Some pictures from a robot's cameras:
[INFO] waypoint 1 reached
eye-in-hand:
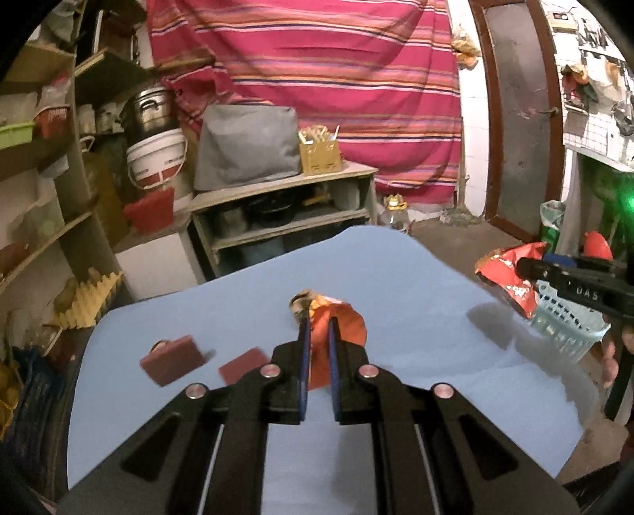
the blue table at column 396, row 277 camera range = 40.1 cm
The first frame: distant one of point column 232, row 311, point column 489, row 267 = point column 232, row 311
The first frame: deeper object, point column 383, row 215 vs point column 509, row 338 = point column 383, row 215
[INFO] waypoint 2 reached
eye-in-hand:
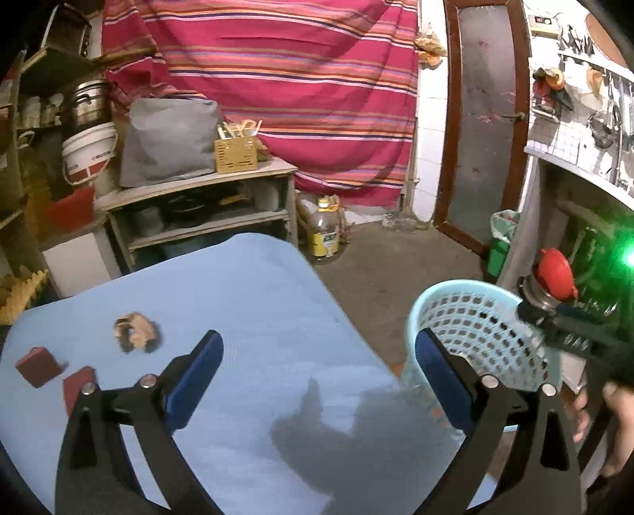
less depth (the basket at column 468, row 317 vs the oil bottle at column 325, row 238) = the basket
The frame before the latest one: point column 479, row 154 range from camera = 144.6 cm
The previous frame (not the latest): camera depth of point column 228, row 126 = 82.9 cm
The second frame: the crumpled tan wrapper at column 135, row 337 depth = 23.4 cm
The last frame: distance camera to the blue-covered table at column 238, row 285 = 36.6 cm
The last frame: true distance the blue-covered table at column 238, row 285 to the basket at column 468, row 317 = 39.1 cm
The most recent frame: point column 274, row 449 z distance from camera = 16.9 cm
